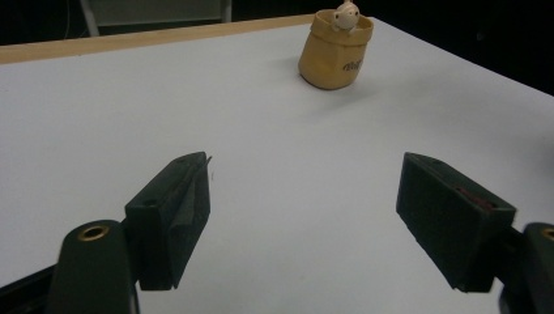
Q1. The spot at pixel (434,56) and the spot at pixel (200,126): which one is nearer to the camera?
A. the spot at pixel (434,56) B. the spot at pixel (200,126)
A1. B. the spot at pixel (200,126)

Q2. How far off is the spot at pixel (482,183) from whoever took this picture?
A. 44.3 cm B. 28.2 cm C. 69.5 cm D. 18.0 cm
A2. B. 28.2 cm

Q3. Would the spot at pixel (272,66) be more than 65 cm from the camera in this shot?
A. Yes B. No
A3. B. No

Q4. Check whether the spot at pixel (235,283) lies at a greater depth than the spot at pixel (391,238).
A. Yes B. No
A4. B. No

Q5. What's the camera's distance to the spot at pixel (42,202)?
A. 13.8 cm B. 19.5 cm C. 9.8 cm D. 27.4 cm
A5. B. 19.5 cm

